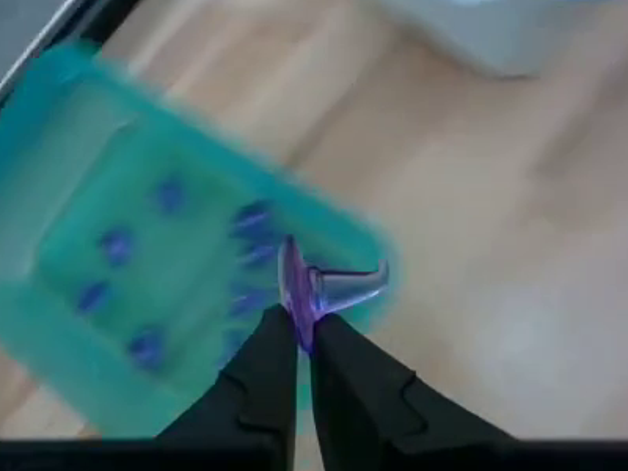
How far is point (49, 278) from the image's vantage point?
0.884 feet

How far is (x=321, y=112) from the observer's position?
270 mm

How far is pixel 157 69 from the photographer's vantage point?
0.927ft

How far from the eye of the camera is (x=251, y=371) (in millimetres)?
75

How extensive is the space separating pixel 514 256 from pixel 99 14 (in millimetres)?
254

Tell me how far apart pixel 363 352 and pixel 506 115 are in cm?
21.1

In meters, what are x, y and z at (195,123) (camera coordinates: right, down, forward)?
(-0.066, -0.062, 0.276)

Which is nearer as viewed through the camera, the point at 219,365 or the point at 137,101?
the point at 219,365

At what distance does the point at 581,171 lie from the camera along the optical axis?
10.01 inches

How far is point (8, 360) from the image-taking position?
0.875 feet

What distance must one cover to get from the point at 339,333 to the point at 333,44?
21.8 centimetres

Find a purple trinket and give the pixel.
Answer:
[319,289]

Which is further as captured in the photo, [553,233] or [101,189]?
[101,189]

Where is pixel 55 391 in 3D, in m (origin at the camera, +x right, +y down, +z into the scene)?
(-0.141, 0.085, 0.261)

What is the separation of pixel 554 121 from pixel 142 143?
8.35 inches

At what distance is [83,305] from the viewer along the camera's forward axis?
10.46 inches

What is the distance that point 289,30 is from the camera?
279mm
